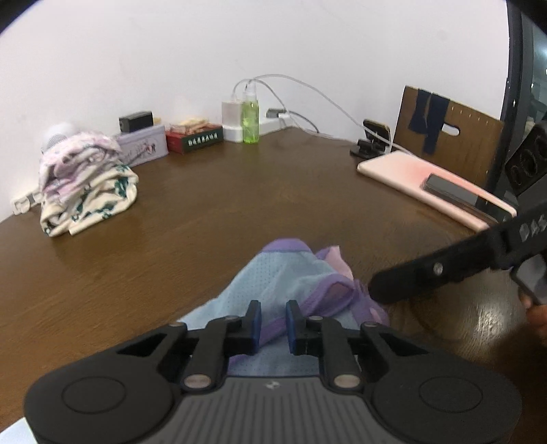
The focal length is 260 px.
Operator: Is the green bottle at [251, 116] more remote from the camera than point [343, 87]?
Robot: No
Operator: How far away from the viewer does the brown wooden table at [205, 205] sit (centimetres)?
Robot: 29.5 centimetres
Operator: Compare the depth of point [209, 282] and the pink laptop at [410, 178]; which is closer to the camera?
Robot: Point [209, 282]
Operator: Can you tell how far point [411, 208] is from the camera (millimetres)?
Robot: 308 millimetres
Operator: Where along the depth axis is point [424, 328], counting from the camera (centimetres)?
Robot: 16.5 centimetres
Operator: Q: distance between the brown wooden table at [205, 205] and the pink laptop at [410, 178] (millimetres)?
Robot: 318 millimetres
